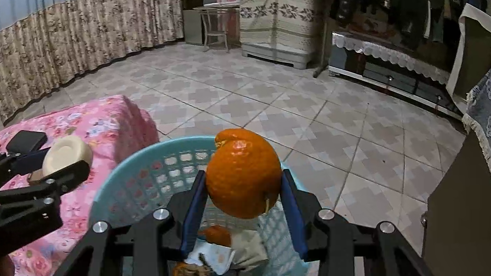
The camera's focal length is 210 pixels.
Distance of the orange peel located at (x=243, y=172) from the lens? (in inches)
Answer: 4.0 inches.
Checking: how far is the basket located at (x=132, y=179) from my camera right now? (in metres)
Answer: 0.247 metres.
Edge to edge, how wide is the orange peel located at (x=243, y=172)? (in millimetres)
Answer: 40 millimetres.
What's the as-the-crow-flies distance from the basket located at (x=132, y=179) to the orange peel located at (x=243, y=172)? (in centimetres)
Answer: 21.5 centimetres.
